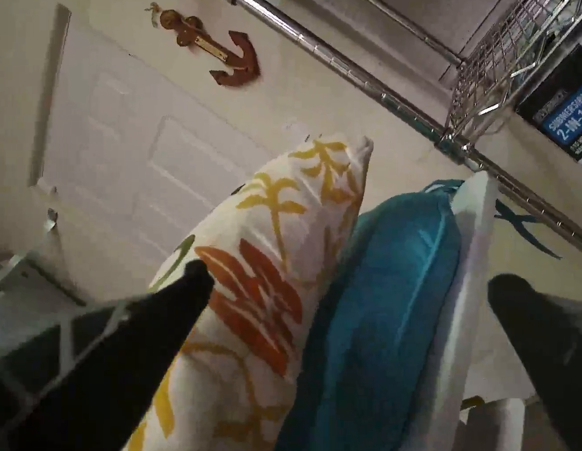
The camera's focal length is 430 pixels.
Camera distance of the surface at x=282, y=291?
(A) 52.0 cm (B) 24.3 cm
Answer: (B)
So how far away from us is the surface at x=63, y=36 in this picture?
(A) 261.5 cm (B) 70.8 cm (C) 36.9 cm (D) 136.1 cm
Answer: (D)
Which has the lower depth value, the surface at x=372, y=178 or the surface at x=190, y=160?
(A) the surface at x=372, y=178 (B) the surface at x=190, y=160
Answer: (A)
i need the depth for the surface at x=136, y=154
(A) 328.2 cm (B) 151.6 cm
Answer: (B)
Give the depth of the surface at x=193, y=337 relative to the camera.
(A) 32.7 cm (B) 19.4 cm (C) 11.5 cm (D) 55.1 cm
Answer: (B)
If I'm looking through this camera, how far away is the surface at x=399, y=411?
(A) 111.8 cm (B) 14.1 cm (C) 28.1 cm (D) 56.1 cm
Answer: (C)
